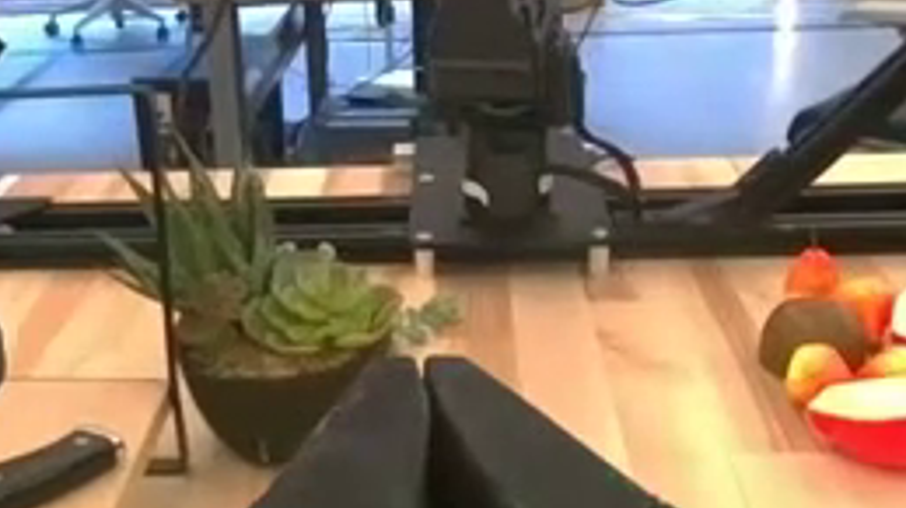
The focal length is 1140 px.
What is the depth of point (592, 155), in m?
0.763
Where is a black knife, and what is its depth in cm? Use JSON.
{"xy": [12, 488], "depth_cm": 42.0}
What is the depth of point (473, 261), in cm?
71.7
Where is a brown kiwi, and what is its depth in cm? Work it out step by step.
Position in the image: (809, 320)
Endpoints: (761, 341), (862, 327)
Span in the image = √((862 − 761)² + (341 − 327)²) = 102 px
True span ≈ 4.8 cm
Distance = focal length × true span / span in the image = 1140 × 4.8 / 102 = 53.6 cm
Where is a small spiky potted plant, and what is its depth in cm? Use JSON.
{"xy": [292, 320], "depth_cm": 51.0}
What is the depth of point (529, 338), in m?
0.622
